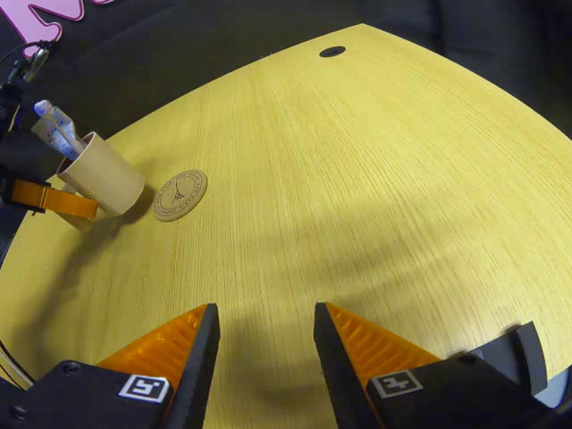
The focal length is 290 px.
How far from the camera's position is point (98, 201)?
0.962ft

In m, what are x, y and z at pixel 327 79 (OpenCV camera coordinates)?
(0.071, -0.235, 0.399)

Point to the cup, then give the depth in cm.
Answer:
(106, 176), 27.9 cm

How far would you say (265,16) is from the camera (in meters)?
0.46

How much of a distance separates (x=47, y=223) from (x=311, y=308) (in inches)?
25.77

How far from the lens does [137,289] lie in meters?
0.28

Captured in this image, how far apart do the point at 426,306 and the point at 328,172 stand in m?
0.17

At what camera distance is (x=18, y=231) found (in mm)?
593

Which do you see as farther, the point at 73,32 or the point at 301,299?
the point at 73,32

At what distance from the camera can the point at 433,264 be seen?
7.48 inches

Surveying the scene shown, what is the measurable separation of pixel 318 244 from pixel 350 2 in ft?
2.00

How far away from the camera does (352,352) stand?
0.345ft

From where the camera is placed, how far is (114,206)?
0.30 metres

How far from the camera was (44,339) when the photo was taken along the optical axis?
11.01 inches

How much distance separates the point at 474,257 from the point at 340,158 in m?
0.17

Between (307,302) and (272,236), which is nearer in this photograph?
(307,302)

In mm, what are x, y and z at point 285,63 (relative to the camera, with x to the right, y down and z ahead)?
(7, -338, 497)

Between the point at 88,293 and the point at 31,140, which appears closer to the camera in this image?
the point at 88,293

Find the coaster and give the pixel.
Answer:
(180, 194)
